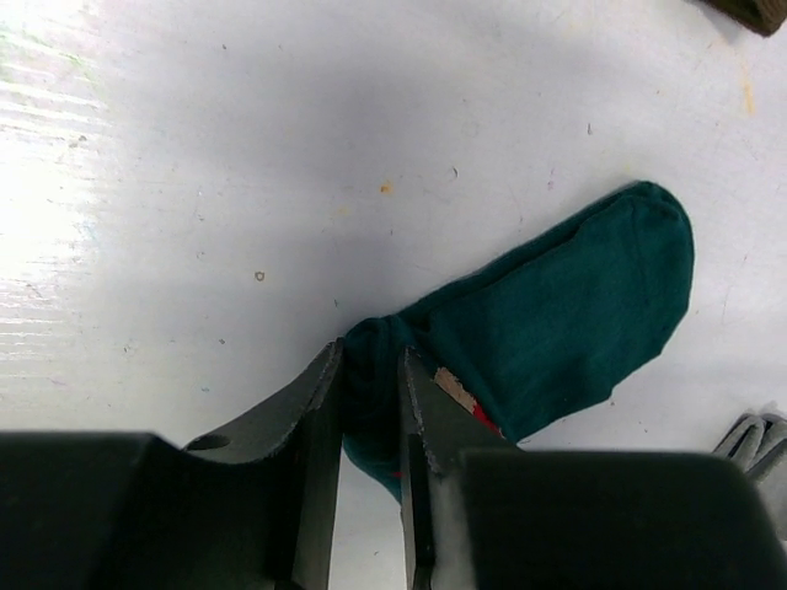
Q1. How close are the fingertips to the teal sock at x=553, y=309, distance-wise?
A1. roughly 71 millimeters

